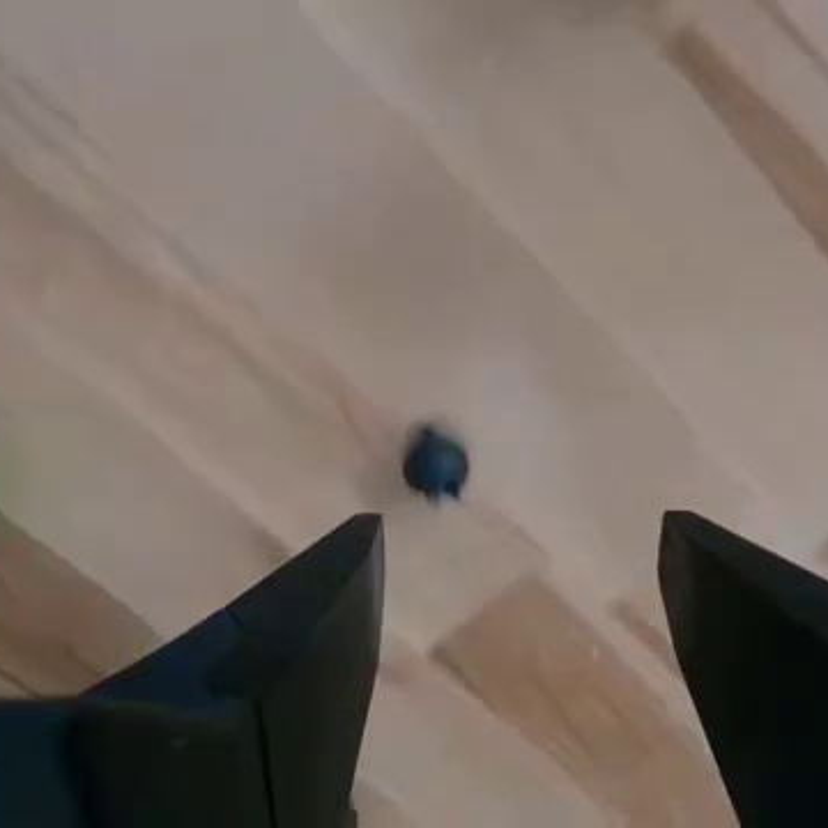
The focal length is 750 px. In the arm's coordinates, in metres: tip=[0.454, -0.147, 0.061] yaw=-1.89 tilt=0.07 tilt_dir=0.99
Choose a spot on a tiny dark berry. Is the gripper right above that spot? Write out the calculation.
Tiny dark berry: at (435, 463)
Where the gripper would land: (525, 409)
Error right in the picture ≈ -0.019 m
Error up in the picture ≈ -0.012 m
Picture right, in the arm's axes = (cos(yaw), sin(yaw)) = (cos(-1.89), sin(-1.89)) = (-0.314, -0.949)
Picture up, in the arm's axes = (-sin(yaw), cos(yaw)) = (0.949, -0.314)
Move = error right × picture right + error up × picture up = -0.019 × (-0.314, -0.949) + (-0.012) × (0.949, -0.314) = (-0.005, 0.022) m
New position = tip + move = (0.454, -0.147) + (-0.005, 0.022) = (0.449, -0.125) m
Length of the move = √((-0.005)² + 0.022²) = 0.023 m
Lined up (within 0.02 m)? 0.023 ≥ 0.02, so no
